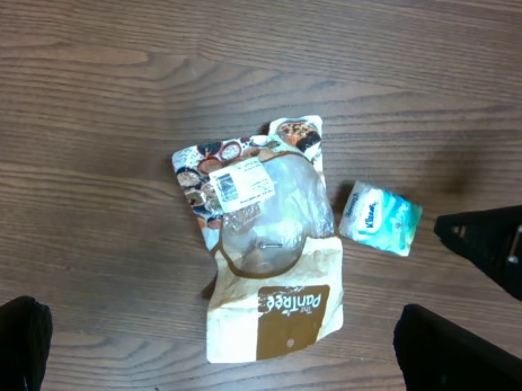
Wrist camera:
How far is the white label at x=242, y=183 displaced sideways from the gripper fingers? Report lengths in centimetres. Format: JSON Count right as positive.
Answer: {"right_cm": 1.9}
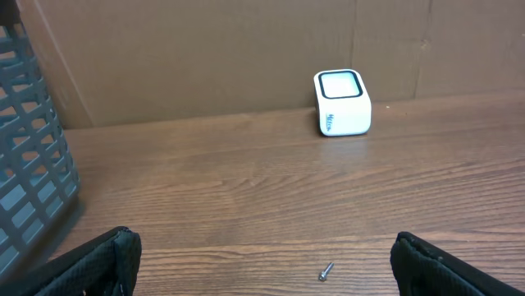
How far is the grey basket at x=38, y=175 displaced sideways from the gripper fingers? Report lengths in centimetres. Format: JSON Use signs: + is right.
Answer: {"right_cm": -25.1}
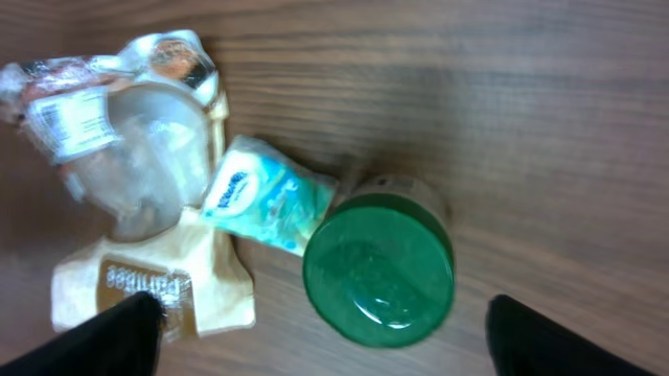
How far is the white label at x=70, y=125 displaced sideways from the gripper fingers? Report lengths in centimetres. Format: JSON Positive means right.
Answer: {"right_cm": -17.2}
